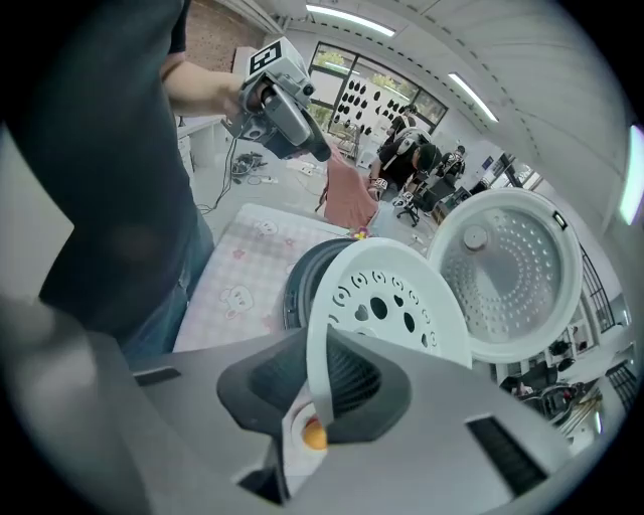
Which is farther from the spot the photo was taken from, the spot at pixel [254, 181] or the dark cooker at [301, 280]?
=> spot at pixel [254, 181]
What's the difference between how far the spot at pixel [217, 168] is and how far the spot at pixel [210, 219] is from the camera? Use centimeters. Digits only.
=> 47.1
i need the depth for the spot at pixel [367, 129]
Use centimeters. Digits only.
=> 311.4
